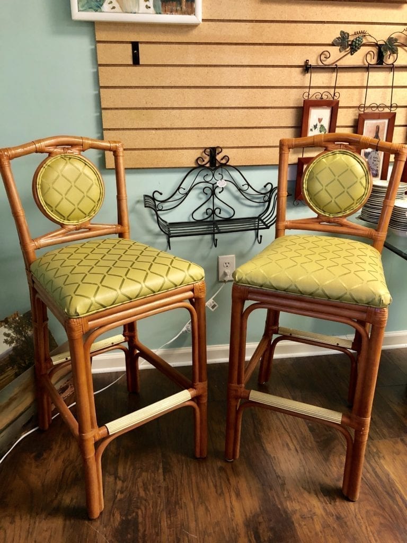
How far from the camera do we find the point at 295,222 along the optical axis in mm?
1533

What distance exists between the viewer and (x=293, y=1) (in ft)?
5.02

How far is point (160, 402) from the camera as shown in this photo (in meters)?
1.28

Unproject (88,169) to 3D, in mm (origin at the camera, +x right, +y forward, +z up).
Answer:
(-381, 1413, 337)

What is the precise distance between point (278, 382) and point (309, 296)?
79cm

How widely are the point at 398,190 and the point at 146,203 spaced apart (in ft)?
3.22

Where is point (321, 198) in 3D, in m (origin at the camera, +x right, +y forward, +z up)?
(0.41, 1.49, 0.26)

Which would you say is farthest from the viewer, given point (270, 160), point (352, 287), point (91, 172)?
point (270, 160)

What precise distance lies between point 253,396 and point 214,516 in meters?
0.36

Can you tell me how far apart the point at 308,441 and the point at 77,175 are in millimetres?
1221

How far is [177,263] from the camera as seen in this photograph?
1246 millimetres

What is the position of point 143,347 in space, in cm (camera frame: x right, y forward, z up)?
(-23, 162, -29)

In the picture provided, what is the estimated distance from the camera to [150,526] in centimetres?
122

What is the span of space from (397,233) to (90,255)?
3.72ft

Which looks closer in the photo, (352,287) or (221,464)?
(352,287)

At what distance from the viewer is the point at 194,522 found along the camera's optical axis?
123 centimetres

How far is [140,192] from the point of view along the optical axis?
1.68 meters

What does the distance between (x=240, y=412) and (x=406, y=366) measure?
39.6 inches

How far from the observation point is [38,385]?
1.49 metres

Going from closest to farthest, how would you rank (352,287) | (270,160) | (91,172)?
(352,287)
(91,172)
(270,160)

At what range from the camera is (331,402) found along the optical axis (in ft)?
5.64

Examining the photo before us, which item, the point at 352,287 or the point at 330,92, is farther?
the point at 330,92

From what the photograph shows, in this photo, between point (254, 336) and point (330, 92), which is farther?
point (254, 336)
